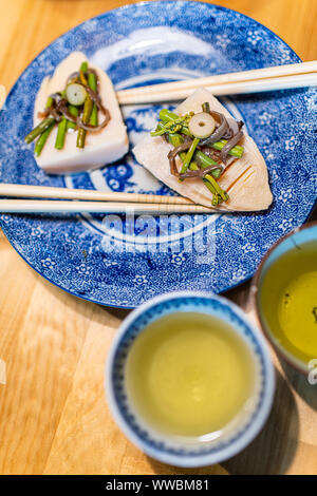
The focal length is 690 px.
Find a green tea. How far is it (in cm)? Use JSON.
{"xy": [189, 375], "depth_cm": 34.1}
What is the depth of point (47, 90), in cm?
40.9
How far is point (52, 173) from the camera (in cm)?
41.0
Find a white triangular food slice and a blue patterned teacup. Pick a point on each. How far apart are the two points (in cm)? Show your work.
White triangular food slice: at (232, 176), depth ≈ 39.0 cm
Blue patterned teacup: at (176, 443), depth ≈ 31.8 cm
Gap in the image plane ≈ 13.5 cm
Depth gap = 39.0 - 31.8 = 7.2 cm
Straight-line distance = √(gap in the image plane² + depth gap²) = √(13.5² + 7.2²) = 15.3 cm
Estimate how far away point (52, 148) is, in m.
0.403
